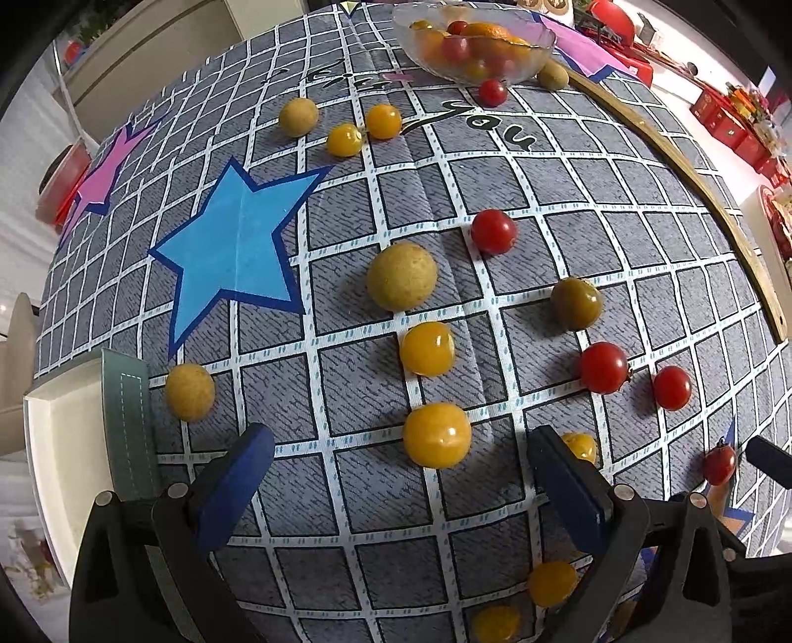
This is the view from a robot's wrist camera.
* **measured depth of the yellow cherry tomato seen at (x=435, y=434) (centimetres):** 10
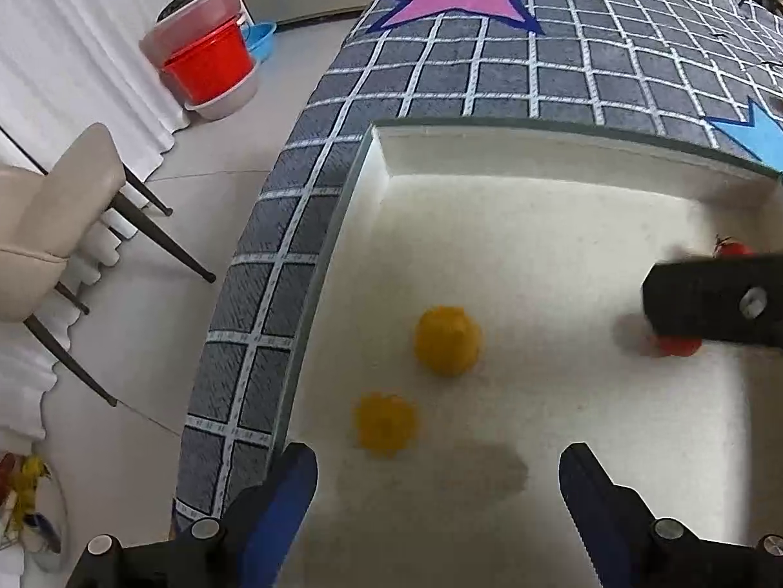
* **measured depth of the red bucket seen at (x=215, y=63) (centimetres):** 97
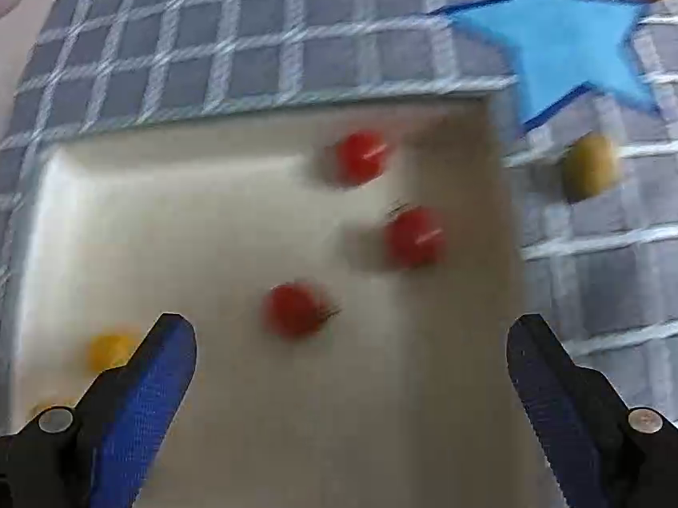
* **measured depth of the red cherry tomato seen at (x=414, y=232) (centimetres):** 18
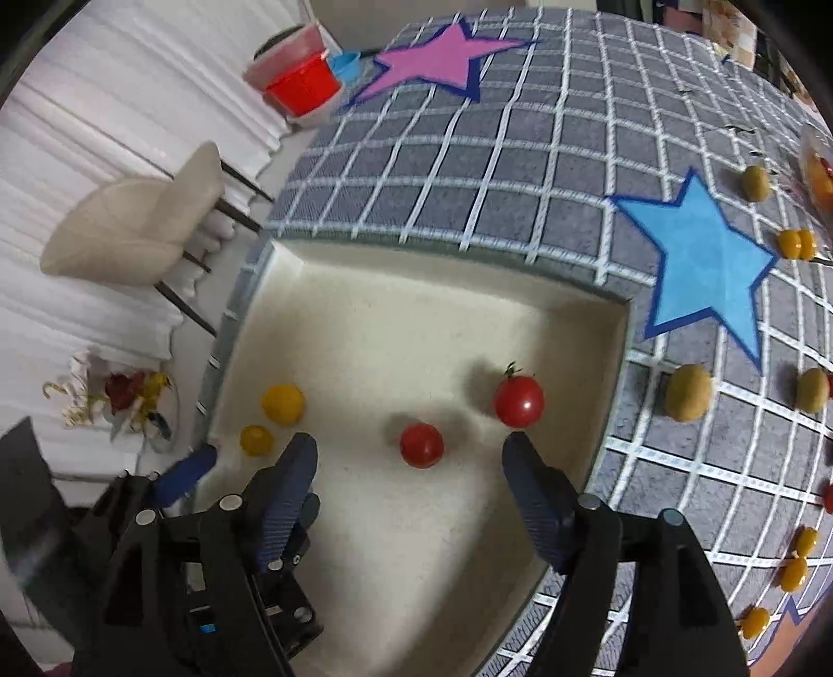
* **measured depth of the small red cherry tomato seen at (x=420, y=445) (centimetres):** 14
